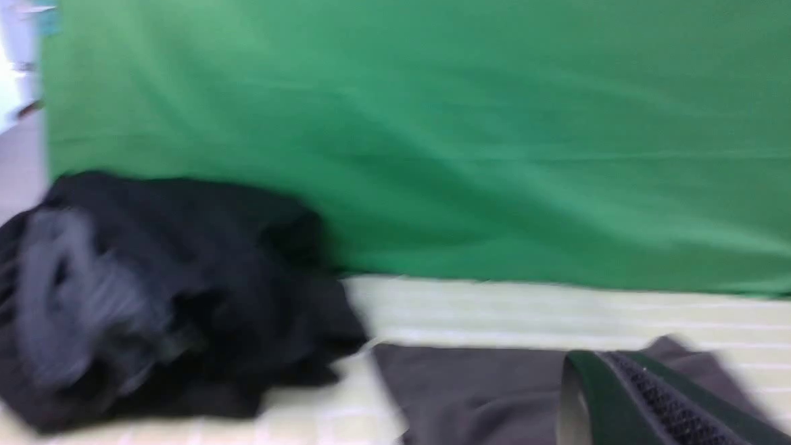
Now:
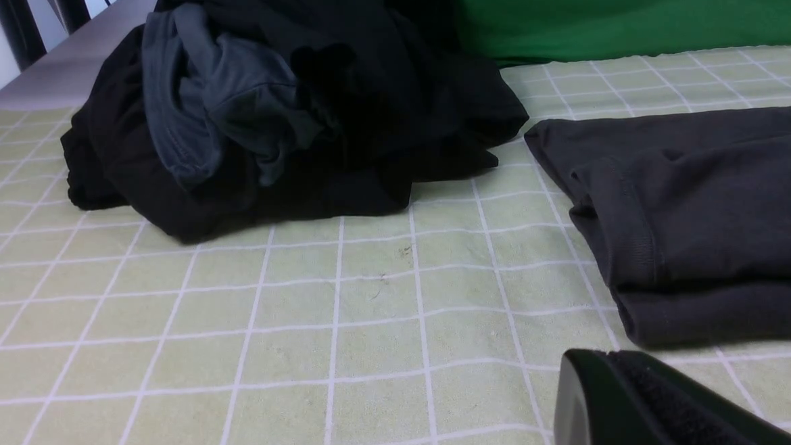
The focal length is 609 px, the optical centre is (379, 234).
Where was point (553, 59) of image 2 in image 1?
[402, 273]
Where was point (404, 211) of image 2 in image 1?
[253, 422]
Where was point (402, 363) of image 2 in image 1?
out of view
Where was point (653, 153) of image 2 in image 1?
[461, 400]
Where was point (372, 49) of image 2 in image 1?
[244, 282]
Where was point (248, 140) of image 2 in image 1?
[116, 354]
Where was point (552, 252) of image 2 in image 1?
out of view
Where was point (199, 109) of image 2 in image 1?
[71, 319]
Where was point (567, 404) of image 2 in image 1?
on the gripper
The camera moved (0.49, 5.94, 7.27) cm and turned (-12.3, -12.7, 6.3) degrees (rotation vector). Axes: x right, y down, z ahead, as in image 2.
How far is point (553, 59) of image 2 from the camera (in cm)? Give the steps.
Same point in image 1: (402, 273)
Lens distortion: small
Corrected for the turn = (402, 273) rotated by (12.3, 12.7, -6.3) degrees = (539, 130)
Shift in y = 130 − 59 = 71 px
Pixels from centre = 130 − 234 = -104 px
Depth = (focal length × move down − pixels from centre × move ahead) / shift = (609 × 5.94 − (-104) × 7.27) / 71 = (3617.46 − (-756.08)) / 71 = 4373.54 / 71 = 61.6 cm
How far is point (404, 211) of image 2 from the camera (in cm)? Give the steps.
Same point in image 1: (253, 422)
Lens distortion: small
Corrected for the turn = (253, 422) rotated by (12.3, 12.7, -6.3) degrees = (405, 288)
Shift in y = 288 − 211 = 77 px
Pixels from centre = 288 − 234 = 54 px
Depth = (focal length × move down − pixels from centre × move ahead) / shift = (609 × 5.94 − 54 × 7.27) / 77 = (3617.46 − 392.58) / 77 = 3224.88 / 77 = 41.9 cm
